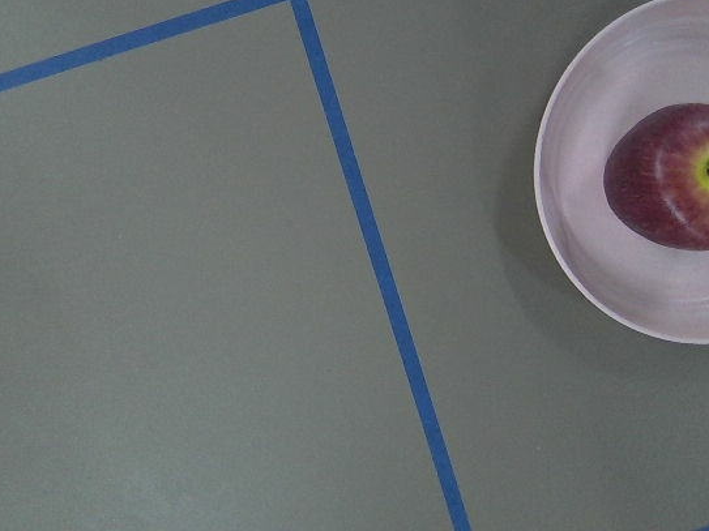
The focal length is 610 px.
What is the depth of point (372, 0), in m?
0.361
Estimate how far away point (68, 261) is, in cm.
37.2
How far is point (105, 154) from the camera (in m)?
0.368
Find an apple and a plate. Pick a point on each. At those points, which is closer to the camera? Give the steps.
Apple: at (678, 172), depth ≈ 29.8 cm
Plate: at (680, 48), depth ≈ 35.2 cm
Comparison: 29.8 < 35.2
Answer: apple
